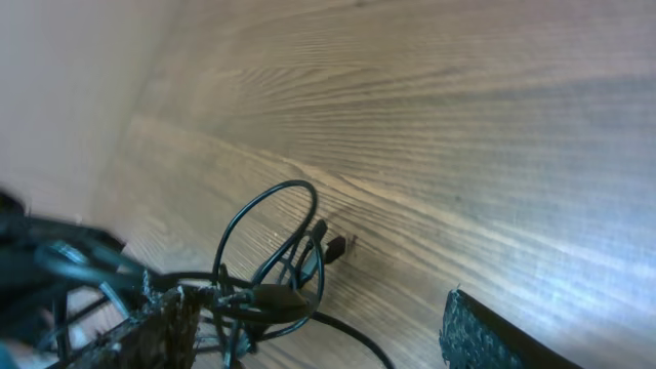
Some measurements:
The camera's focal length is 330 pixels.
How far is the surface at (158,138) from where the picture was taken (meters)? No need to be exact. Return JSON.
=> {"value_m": 0.68}
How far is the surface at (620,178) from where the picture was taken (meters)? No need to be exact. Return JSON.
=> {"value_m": 0.19}
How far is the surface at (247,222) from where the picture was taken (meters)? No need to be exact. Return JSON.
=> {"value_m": 0.40}
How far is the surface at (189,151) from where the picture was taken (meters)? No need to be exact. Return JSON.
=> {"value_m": 0.57}
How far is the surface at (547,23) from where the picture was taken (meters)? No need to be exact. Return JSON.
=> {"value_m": 0.25}
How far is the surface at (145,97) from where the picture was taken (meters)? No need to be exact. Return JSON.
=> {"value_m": 0.83}
